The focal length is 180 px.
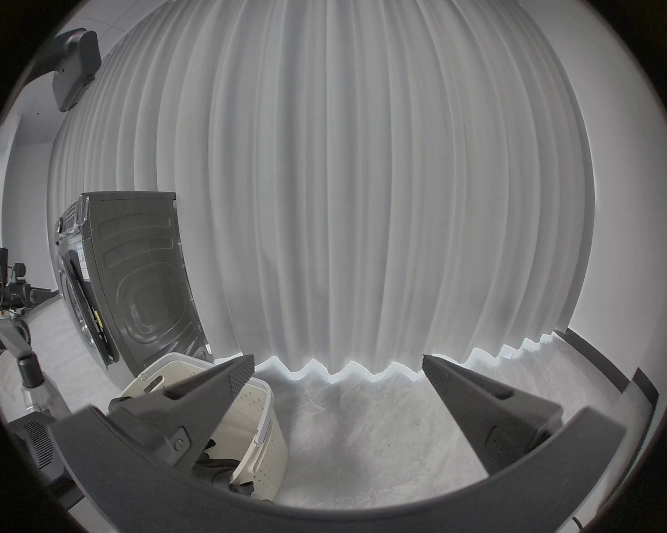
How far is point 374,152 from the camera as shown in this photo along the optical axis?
1.717 ft

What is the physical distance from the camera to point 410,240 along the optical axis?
1.910 ft

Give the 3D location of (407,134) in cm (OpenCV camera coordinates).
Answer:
(23.8, -42.3, 47.8)

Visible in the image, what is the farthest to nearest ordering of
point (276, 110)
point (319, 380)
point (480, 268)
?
point (319, 380), point (480, 268), point (276, 110)

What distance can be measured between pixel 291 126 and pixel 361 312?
72.2 centimetres

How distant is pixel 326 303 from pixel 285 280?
174 millimetres

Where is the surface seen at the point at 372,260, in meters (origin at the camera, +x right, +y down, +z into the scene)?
(0.138, -0.020, 0.642)

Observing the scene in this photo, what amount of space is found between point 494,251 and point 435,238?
0.271 m

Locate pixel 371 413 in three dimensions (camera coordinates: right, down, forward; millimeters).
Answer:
(147, 568, 569)

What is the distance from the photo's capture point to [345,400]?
63.4 centimetres

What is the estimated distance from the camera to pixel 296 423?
53.0cm

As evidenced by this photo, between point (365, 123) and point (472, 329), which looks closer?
point (365, 123)

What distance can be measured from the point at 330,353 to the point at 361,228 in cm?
50.9

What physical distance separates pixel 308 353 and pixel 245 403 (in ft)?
1.296

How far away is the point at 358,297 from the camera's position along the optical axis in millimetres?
682

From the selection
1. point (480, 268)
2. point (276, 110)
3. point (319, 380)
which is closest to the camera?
point (276, 110)

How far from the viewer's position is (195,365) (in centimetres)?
39.2

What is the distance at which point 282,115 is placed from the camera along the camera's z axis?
46.7 centimetres

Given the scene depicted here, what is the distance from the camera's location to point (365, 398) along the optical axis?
0.640 m

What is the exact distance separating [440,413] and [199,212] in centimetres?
125.9

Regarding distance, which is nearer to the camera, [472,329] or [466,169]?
[466,169]

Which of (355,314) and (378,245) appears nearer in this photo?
(378,245)

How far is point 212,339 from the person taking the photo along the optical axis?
0.754m
